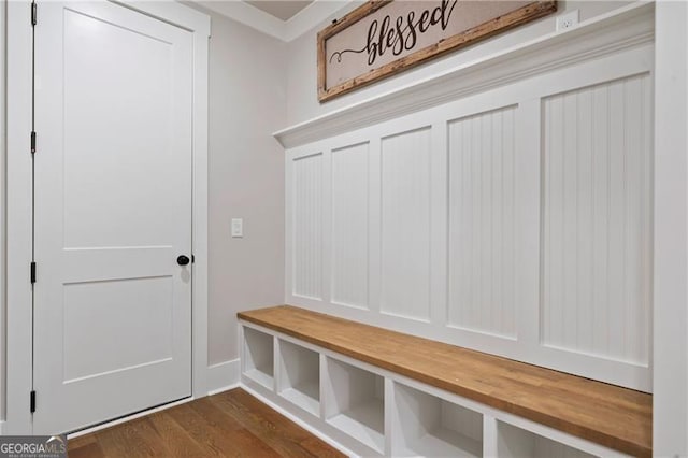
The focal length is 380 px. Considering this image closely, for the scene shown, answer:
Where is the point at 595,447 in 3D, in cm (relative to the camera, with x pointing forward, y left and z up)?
(105, -70, -61)

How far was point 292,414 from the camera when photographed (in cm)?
208

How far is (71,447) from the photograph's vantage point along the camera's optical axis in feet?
5.97

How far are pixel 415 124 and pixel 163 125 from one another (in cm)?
146

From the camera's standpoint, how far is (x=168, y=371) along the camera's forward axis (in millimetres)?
2240

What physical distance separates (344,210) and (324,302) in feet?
2.07

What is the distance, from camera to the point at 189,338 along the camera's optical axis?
2.33 m

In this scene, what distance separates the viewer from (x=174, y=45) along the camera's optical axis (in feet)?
7.45

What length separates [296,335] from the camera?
204cm

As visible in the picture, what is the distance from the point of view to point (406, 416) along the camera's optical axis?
5.33 ft

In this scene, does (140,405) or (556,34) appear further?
(140,405)

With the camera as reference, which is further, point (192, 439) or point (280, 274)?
point (280, 274)

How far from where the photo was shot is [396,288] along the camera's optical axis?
6.76 ft

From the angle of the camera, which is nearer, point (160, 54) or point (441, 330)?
point (441, 330)

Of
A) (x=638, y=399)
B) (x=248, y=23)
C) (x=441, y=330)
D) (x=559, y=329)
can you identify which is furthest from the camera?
(x=248, y=23)

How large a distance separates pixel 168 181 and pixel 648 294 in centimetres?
233

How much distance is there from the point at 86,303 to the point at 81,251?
276mm

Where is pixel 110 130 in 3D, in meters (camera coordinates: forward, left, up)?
(2.04, 1.26, 0.53)

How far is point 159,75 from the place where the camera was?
222 centimetres

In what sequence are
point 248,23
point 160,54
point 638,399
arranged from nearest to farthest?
1. point 638,399
2. point 160,54
3. point 248,23

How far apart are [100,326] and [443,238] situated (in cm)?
185

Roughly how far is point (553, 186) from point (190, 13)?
2.27 meters

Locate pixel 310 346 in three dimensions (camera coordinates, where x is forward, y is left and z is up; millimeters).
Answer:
(1963, 175, -610)
